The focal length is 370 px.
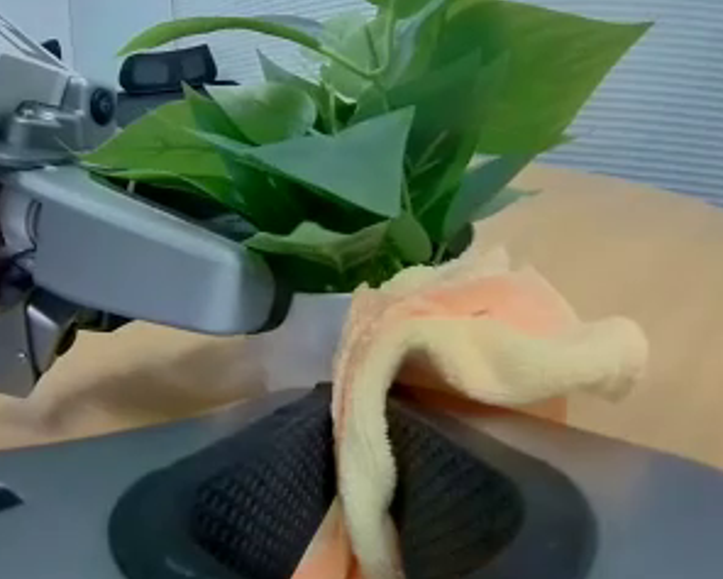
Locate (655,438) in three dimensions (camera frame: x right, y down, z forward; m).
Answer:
(0.153, 0.087, 0.168)

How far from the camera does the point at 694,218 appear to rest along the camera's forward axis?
0.398 m

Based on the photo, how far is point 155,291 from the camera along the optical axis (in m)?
0.099

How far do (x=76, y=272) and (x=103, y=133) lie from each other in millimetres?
94

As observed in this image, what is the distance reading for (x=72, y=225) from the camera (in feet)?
0.306

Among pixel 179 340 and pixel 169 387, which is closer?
pixel 169 387

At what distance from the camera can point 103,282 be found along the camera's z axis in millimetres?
98

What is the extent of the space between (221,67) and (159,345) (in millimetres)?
1272

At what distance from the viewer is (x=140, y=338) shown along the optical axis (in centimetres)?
27.9

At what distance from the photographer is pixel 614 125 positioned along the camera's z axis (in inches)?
28.34

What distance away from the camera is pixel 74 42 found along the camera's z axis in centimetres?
152.8

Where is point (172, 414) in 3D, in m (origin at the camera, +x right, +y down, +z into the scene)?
(-0.115, 0.081, 0.218)

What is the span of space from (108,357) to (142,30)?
1.722 m

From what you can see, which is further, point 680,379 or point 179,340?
point 179,340

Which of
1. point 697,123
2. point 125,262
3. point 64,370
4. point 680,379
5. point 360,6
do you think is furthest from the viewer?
point 360,6

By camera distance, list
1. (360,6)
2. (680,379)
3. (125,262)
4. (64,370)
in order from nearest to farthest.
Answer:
(125,262)
(680,379)
(64,370)
(360,6)

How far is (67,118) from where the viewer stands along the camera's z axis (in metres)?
0.119

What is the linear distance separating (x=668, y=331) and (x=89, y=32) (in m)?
2.535

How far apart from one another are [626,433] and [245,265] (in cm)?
20.7

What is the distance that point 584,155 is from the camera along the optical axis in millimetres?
785

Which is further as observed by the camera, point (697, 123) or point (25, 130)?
point (697, 123)

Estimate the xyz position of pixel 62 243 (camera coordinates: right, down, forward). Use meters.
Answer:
(-0.091, -0.010, 0.095)

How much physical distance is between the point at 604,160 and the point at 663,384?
79.0 cm
